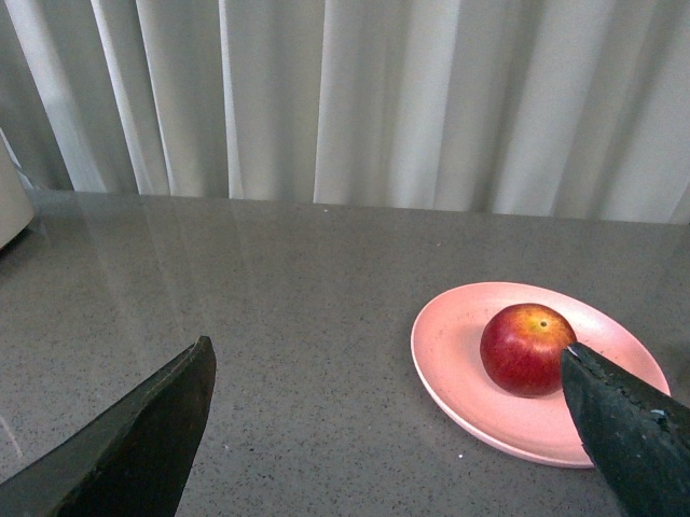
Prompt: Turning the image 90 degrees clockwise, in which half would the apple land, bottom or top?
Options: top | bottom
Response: bottom

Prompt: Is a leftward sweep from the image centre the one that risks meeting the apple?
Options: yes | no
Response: no

